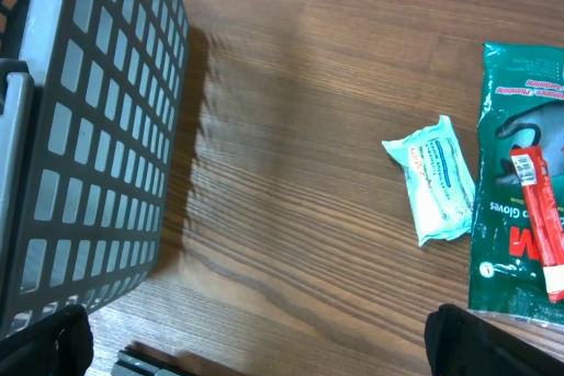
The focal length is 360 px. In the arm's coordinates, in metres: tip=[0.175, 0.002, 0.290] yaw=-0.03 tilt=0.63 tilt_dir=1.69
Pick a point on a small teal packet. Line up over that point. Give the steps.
Small teal packet: at (428, 155)
Where the gripper would land: (292, 273)
Gap right in the image: about 0.140 m
Gap up in the image: about 0.122 m
Image right, in the arm's axes = (cos(yaw), sin(yaw)) = (cos(-0.03), sin(-0.03)) = (1.000, -0.030)
Image up, in the arm's axes = (-sin(yaw), cos(yaw)) = (0.030, 1.000)
Move = gap right * image right + gap up * image up = 0.140 * (1.000, -0.030) + 0.122 * (0.030, 1.000) = (0.144, 0.118) m
Target = tip + move = (0.175, 0.002) + (0.144, 0.118) = (0.319, 0.120) m
Distance to move = sqrt(0.144^2 + 0.118^2) = 0.186 m
Lined up before the move (within 0.02 m)? 0.186 >= 0.02, so no
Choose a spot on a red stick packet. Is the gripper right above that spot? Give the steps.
Red stick packet: at (562, 275)
Where the gripper would land: (292, 273)
Gap right in the image: about 0.264 m
Gap up in the image: about 0.003 m
Image right, in the arm's axes = (cos(yaw), sin(yaw)) = (cos(-0.03), sin(-0.03)) = (1.000, -0.030)
Image up, in the arm's axes = (-sin(yaw), cos(yaw)) = (0.030, 1.000)
Move = gap right * image right + gap up * image up = 0.264 * (1.000, -0.030) + 0.003 * (0.030, 1.000) = (0.264, -0.005) m
Target = tip + move = (0.175, 0.002) + (0.264, -0.005) = (0.439, -0.003) m
Distance to move = sqrt(0.264^2 + (-0.005)^2) = 0.264 m
Lined up (within 0.02 m)? 0.264 >= 0.02, so no
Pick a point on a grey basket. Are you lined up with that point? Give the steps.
Grey basket: at (61, 250)
Where the gripper would land: (292, 273)
Gap right in the image: about -0.127 m
Gap up in the image: about 0.020 m
Image right, in the arm's axes = (cos(yaw), sin(yaw)) = (cos(-0.03), sin(-0.03)) = (1.000, -0.030)
Image up, in the arm's axes = (-sin(yaw), cos(yaw)) = (0.030, 1.000)
Move = gap right * image right + gap up * image up = -0.127 * (1.000, -0.030) + 0.020 * (0.030, 1.000) = (-0.126, 0.024) m
Target = tip + move = (0.175, 0.002) + (-0.126, 0.024) = (0.049, 0.026) m
Distance to move = sqrt((-0.126)^2 + 0.024^2) = 0.128 m
Lined up (within 0.02 m)? 0.128 >= 0.02, so no
